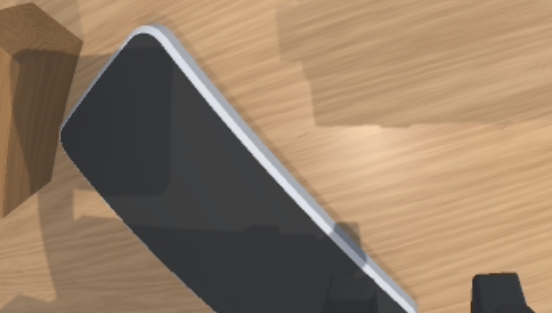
**Question:** From this vantage point, how far off is the point at (x=303, y=248)?
A) 331 millimetres
B) 153 millimetres
**Answer:** B)

**Question:** From this vantage point, how far off is the phone @ (x=212, y=195)?
A) 154 millimetres
B) 72 millimetres
**Answer:** A)

**Question:** From this vantage point, how far off is the point at (x=82, y=53)?
A) 84 millimetres
B) 157 millimetres
**Answer:** B)

**Question:** From this vantage point, how far off is the block @ (x=11, y=103)?
A) 206 millimetres
B) 132 millimetres
**Answer:** B)

**Question:** From this vantage point, how far off is the point at (x=359, y=259)?
A) 222 millimetres
B) 485 millimetres
C) 328 millimetres
D) 150 millimetres
**Answer:** D)

**Question:** From this vantage point, how far off is the point at (x=391, y=213)?
A) 71 millimetres
B) 304 millimetres
C) 631 millimetres
D) 147 millimetres
**Answer:** D)

